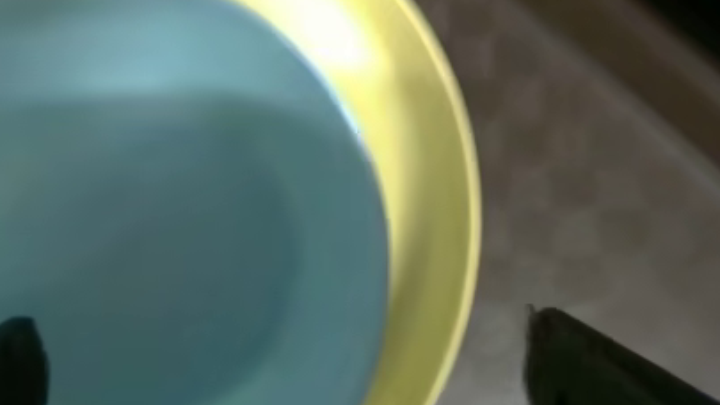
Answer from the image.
Which side edge of the image is the light blue bowl @ (77,194) not close to, right or left? Return JSON. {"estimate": "right"}
Is it true that the part of the light blue bowl @ (77,194) is anywhere but the right half of the image? Return JSON. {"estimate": "yes"}
